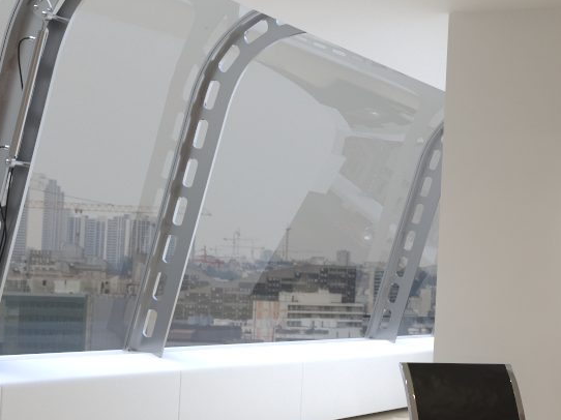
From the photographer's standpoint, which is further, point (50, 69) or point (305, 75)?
point (305, 75)

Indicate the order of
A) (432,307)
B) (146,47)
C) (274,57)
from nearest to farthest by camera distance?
1. (146,47)
2. (274,57)
3. (432,307)

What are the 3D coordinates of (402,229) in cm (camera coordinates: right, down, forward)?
(129, 20, 968)

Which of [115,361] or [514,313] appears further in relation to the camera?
[115,361]

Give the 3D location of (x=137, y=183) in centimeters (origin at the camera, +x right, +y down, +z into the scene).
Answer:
(-102, -18, 668)

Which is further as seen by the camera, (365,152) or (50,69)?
(365,152)

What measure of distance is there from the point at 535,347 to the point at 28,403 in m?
3.09

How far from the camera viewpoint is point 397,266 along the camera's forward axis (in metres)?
9.74

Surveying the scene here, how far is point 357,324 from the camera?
9.59m

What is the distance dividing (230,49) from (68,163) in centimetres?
146

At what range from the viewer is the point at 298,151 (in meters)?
7.99

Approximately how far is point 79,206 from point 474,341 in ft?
9.41

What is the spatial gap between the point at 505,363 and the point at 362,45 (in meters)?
2.34

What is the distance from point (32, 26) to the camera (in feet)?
18.1

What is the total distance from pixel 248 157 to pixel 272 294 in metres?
1.43

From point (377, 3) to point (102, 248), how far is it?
8.88 ft

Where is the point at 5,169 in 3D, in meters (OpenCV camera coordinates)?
(-1.62, -0.24, 5.55)

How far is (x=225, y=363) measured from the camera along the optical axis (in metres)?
7.24

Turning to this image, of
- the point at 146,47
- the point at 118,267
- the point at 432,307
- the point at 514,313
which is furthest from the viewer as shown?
the point at 432,307

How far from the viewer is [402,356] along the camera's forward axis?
30.8 ft

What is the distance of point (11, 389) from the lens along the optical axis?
18.4ft

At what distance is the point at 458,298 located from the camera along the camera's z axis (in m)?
5.09

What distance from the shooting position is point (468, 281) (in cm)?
507
